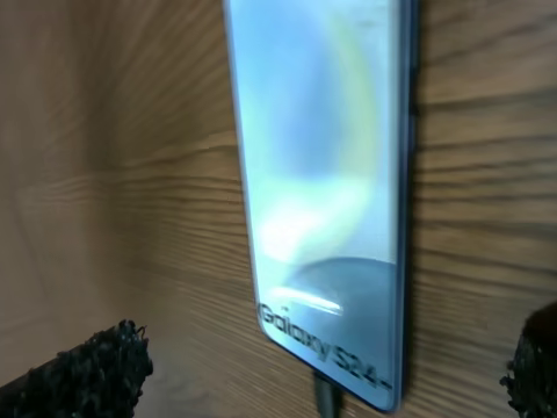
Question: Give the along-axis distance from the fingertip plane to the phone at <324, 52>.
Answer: approx. 4.5 centimetres

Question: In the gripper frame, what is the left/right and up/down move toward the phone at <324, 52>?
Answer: left: 0.3 centimetres; up: 6.7 centimetres

